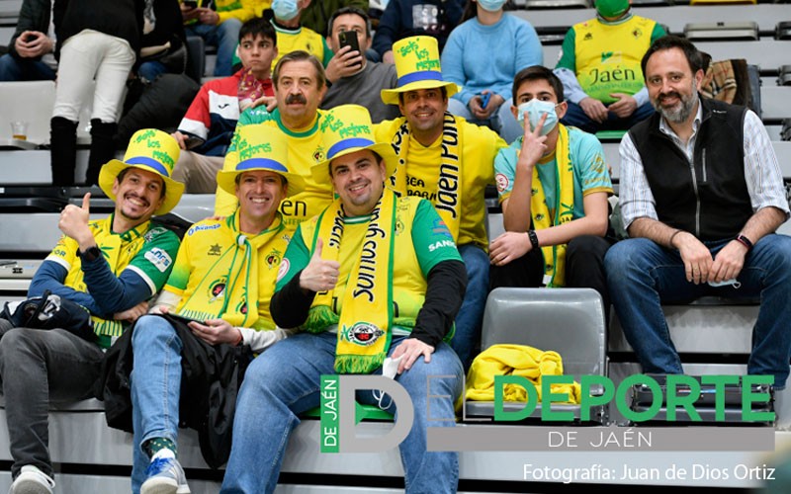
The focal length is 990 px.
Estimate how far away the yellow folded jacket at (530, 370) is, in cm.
292.4
